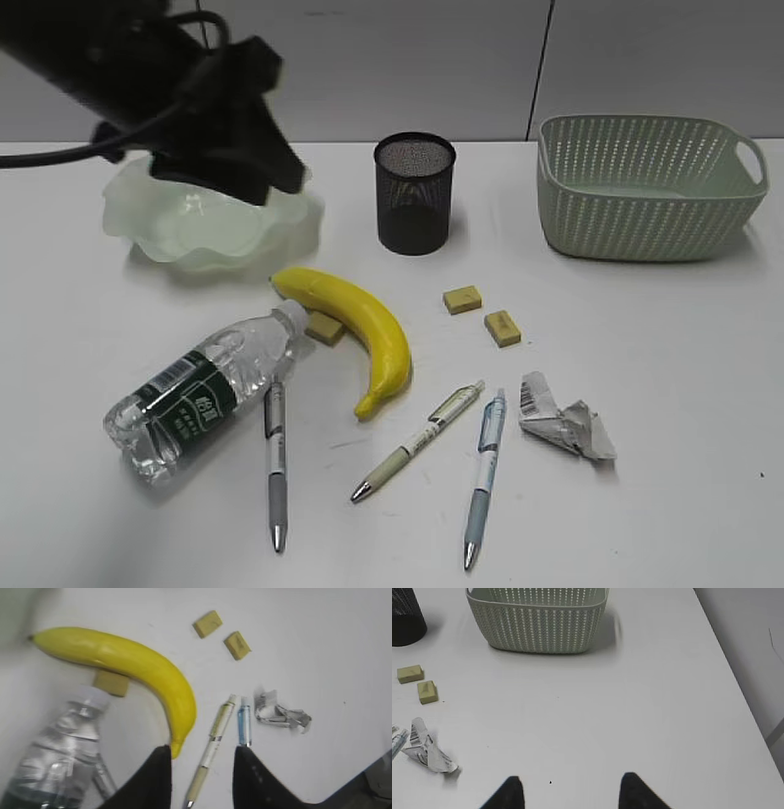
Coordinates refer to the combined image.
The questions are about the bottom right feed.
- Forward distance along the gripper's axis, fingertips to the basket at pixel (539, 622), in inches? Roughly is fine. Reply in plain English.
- Along the tool axis, the basket at pixel (539, 622) sits beyond the tool tip by 15 inches.
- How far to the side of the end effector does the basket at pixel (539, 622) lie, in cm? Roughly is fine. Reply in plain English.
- The left/right displacement of the basket at pixel (539, 622) relative to the tool tip is 4 centimeters to the left.
